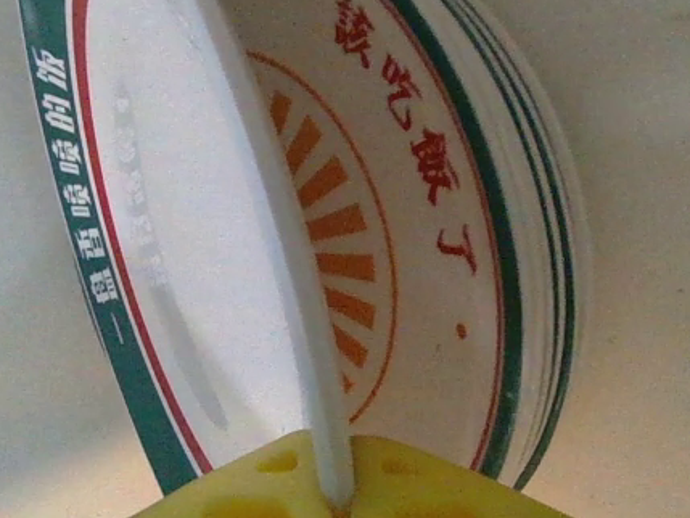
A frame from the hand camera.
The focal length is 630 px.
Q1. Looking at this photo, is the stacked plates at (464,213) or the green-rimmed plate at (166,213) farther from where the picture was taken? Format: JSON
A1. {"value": "green-rimmed plate"}

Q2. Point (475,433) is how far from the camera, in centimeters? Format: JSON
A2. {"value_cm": 12}

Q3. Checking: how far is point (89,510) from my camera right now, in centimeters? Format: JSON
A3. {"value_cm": 23}

